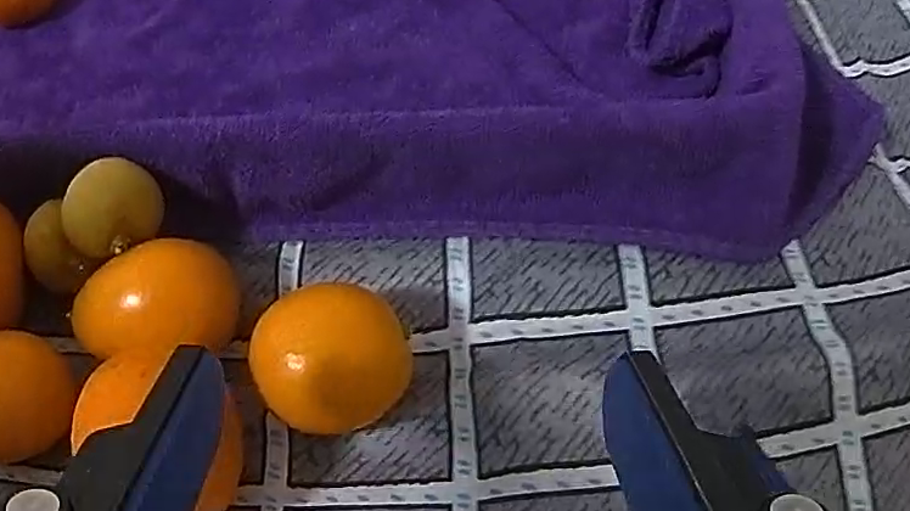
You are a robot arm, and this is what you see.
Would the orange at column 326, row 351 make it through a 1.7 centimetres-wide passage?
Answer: No
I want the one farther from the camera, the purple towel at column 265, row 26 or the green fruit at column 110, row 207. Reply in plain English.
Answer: That would be the purple towel.
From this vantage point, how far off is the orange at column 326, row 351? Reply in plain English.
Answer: The camera is 14.6 centimetres from the orange at column 326, row 351.
